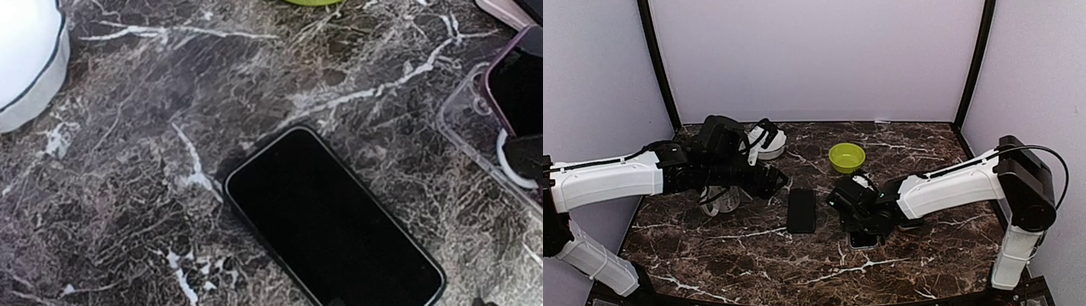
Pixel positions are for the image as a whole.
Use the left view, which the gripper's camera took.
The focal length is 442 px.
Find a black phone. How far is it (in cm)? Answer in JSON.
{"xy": [334, 237], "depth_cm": 26.7}
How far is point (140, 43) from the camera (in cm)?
34.2
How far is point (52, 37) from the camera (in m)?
0.317
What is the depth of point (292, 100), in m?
0.323
